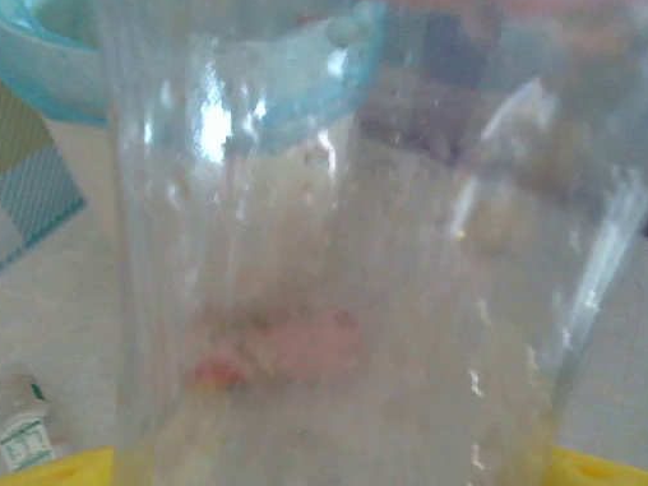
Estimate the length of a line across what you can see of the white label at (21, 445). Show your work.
Physical span: about 3.4 cm
Opposite edges: (0, 452), (47, 437)
Apparent span = sqrt((47 - 0)^2 + (452 - 437)^2) = 49 px
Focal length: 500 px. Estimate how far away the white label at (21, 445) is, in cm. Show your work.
Depth = focal length * physical span / apparent span = 500 * 3.4 / 49 = 34.7 cm
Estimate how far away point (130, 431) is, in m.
0.432
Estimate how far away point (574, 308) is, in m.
0.533
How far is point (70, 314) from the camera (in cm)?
51.4
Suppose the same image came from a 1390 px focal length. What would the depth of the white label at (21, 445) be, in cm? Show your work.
Depth = focal length * physical span / apparent span = 1390 * 3.4 / 49 = 96.4 cm
